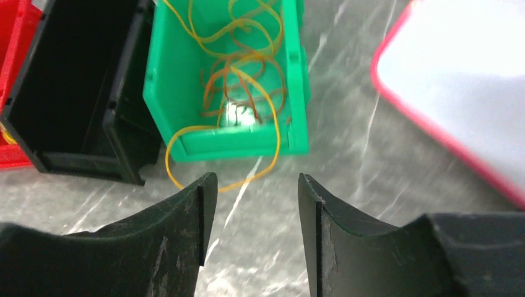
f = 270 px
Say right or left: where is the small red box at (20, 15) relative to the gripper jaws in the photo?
left
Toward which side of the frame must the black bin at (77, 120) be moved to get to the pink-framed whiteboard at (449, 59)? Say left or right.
right
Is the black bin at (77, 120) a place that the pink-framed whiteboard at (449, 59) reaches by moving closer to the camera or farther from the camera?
farther
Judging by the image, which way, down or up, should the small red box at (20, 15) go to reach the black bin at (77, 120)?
down
